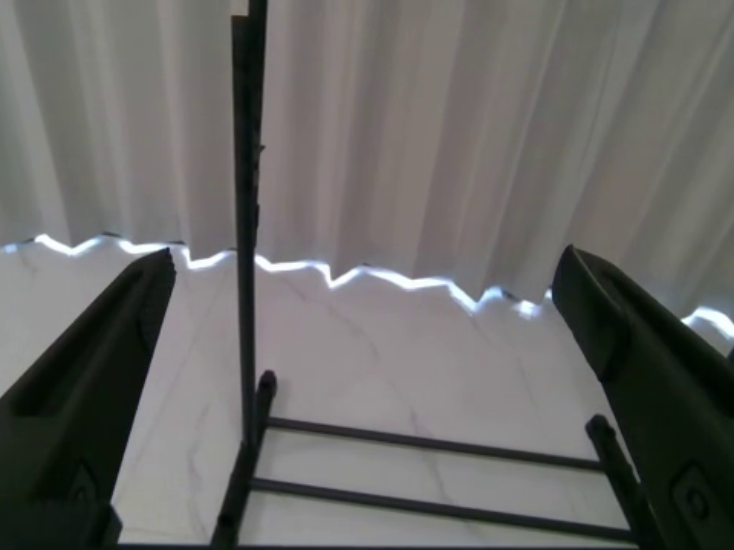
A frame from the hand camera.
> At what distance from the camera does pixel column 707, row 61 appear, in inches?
47.3 inches.
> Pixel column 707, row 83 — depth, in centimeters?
120.9 centimeters.
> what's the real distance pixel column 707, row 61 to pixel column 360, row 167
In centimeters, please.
83.3 centimeters.
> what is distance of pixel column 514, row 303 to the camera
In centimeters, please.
150.6 centimeters.
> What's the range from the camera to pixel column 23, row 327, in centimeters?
113.1 centimeters.
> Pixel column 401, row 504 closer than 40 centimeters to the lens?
No.
